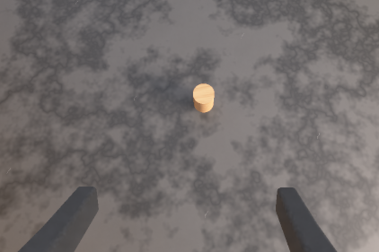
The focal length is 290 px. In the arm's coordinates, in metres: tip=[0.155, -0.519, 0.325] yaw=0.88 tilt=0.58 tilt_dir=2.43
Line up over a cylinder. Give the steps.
Cylinder: pixel (203, 98)
Spot straight below the gripper: (196, 195)
Offset right in the image: about 0.008 m
Offset up in the image: about 0.119 m
Image right, in the arm's axes = (cos(yaw), sin(yaw)) = (cos(0.88), sin(0.88)) = (0.637, 0.771)
Image up, in the arm's axes = (-sin(yaw), cos(yaw)) = (-0.771, 0.637)
Move = offset right * image right + offset up * image up = 0.008 * (0.637, 0.771) + 0.119 * (-0.771, 0.637) = (-0.087, 0.082) m
Goal = tip + move = (0.155, -0.519) + (-0.087, 0.082) = (0.068, -0.437) m
Distance to move = sqrt((-0.087)^2 + 0.082^2) = 0.120 m
Lined up before the move (within 0.02 m)? 0.120 >= 0.02, so no
